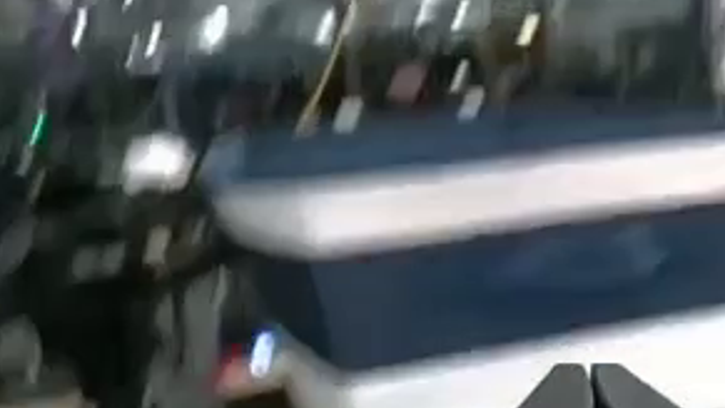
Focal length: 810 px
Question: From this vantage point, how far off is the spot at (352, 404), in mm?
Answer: I'd say 379 millimeters.

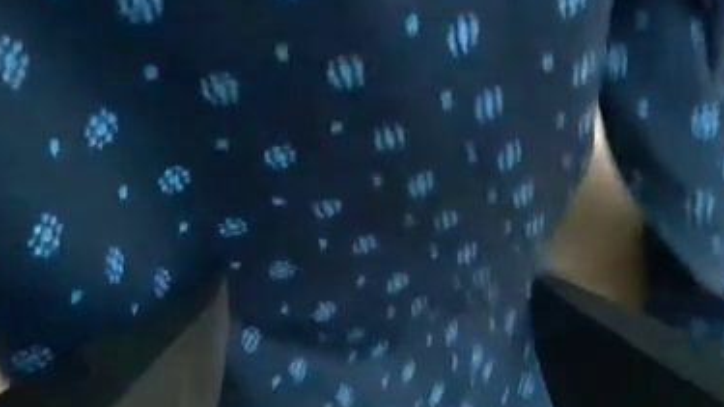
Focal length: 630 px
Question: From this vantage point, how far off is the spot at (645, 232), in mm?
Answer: I'd say 303 millimeters.

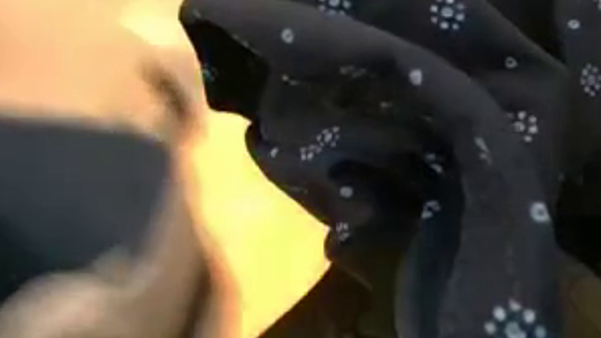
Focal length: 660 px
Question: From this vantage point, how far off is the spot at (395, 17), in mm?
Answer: I'd say 102 millimeters.

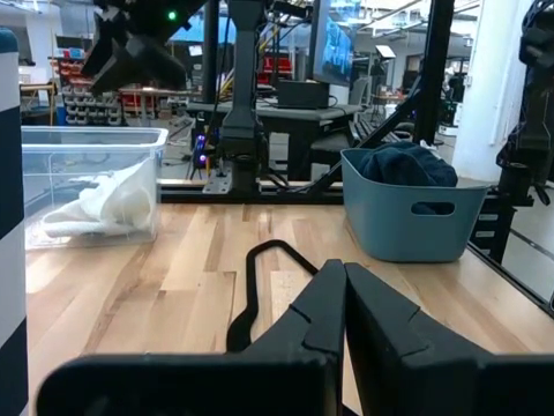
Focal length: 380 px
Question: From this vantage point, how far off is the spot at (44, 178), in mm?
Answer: I'd say 579 millimeters.

